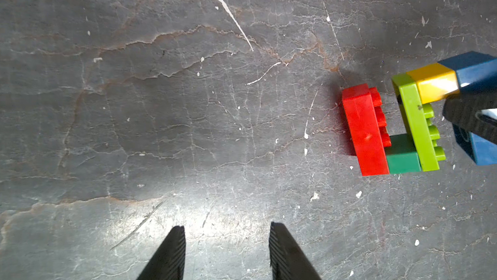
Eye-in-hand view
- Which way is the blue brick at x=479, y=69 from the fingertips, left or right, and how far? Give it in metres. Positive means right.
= 0.155
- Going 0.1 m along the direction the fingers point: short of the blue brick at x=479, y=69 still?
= Nope.
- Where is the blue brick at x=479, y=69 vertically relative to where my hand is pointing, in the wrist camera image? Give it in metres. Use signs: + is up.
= 0.052
